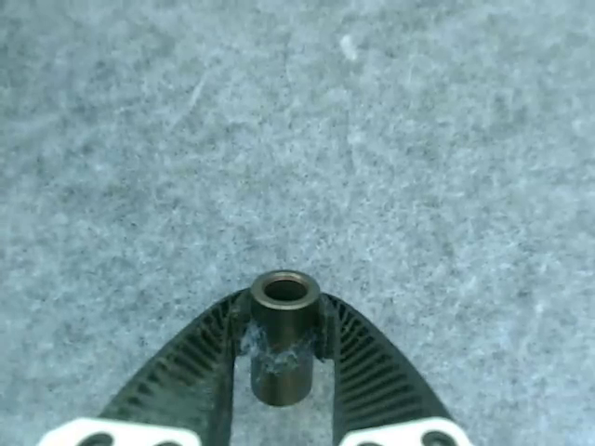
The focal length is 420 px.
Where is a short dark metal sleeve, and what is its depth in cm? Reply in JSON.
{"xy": [275, 372], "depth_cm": 11.2}
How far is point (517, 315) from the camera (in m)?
0.135
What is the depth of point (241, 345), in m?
0.111
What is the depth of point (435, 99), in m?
0.139
